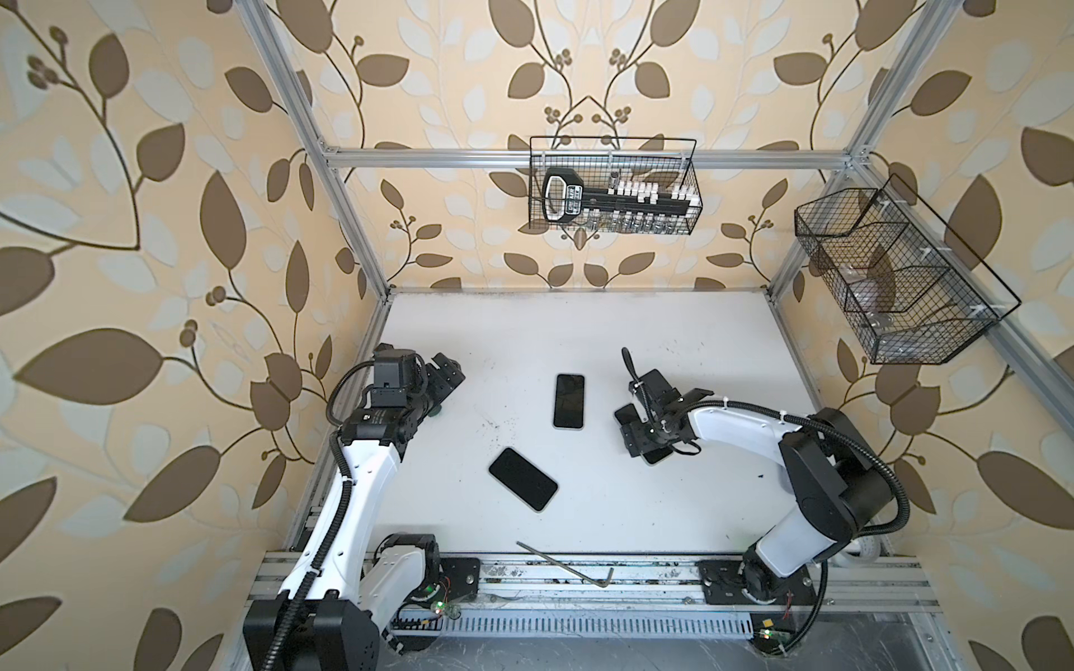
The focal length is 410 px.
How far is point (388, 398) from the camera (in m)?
0.59
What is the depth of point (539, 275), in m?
1.23
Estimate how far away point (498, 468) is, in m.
0.89
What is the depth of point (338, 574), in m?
0.41
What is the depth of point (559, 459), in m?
0.91
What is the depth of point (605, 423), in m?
0.95
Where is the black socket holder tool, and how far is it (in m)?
(628, 206), 0.846 m
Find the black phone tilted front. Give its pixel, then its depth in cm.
(527, 481), 86.9 cm
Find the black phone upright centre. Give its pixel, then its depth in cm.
(569, 399), 98.7 cm
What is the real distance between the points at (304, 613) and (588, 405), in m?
0.69
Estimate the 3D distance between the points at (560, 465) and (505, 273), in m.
0.59
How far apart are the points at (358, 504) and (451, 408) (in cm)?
52.3
